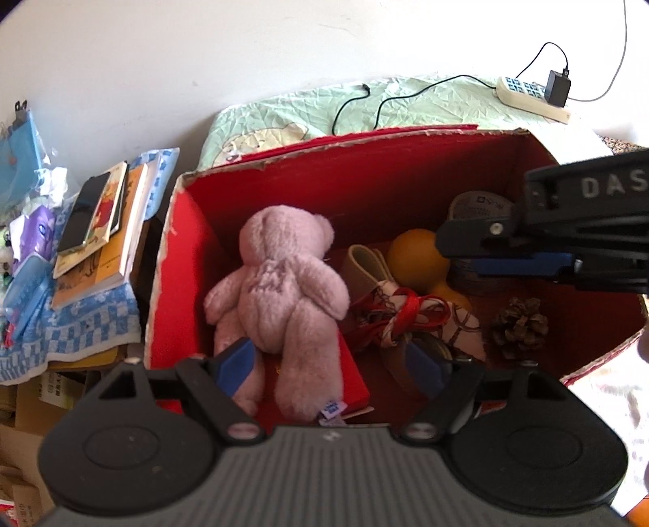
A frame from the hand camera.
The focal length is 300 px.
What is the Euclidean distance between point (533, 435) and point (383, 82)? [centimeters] approx. 61.8 centimeters
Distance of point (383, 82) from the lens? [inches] approx. 20.1 inches
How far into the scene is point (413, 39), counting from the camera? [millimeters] approx. 450 millimeters
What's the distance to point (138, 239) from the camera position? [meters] approx. 0.364 meters
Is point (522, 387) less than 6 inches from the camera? yes
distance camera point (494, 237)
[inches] approx. 4.1 inches
